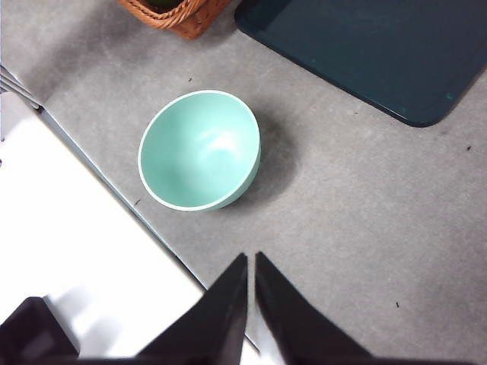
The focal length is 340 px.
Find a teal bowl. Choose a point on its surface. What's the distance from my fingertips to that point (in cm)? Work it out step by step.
Where the fingertips would meet: pixel (252, 263), depth ≈ 12.3 cm
Teal bowl: pixel (200, 147), depth ≈ 37.2 cm
Ahead = object depth − fingertip depth = 37.2 − 12.3 = 24.9 cm
Right of the fingertips ≈ -5.4 cm
Down from the fingertips ≈ -6.6 cm
Straight-line distance = √(ahead² + right² + down²) = √(24.9² + (-5.4)² + (-6.6)²) = 26.3 cm
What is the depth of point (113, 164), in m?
0.405
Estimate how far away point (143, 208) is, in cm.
37.7
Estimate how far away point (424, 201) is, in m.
0.301
